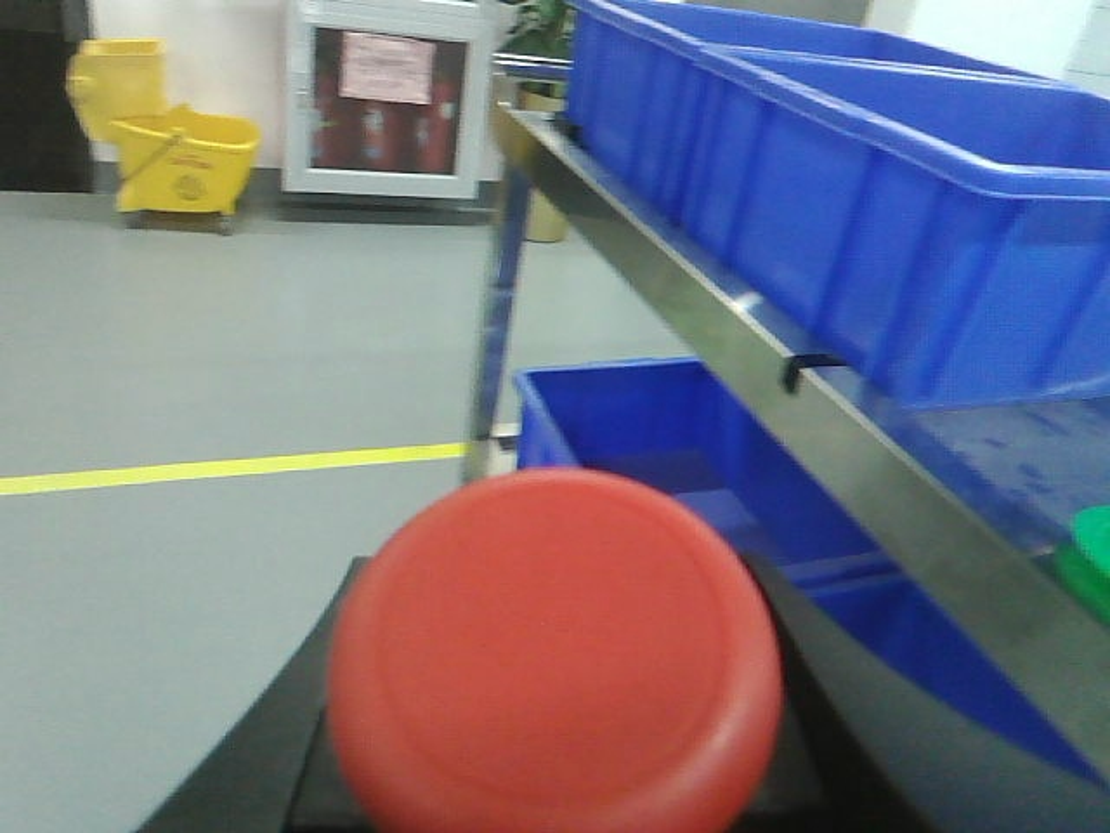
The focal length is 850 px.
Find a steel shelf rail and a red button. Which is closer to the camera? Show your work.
Steel shelf rail: pixel (968, 547), depth ≈ 43.7 cm
Red button: pixel (557, 655), depth ≈ 8.5 cm
Compare the depths: 8.5 < 43.7
Closer to the camera: red button
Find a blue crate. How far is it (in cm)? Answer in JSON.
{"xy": [920, 212], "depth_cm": 52.5}
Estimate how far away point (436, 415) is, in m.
2.144
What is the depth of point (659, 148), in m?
0.822
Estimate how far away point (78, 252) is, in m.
2.629
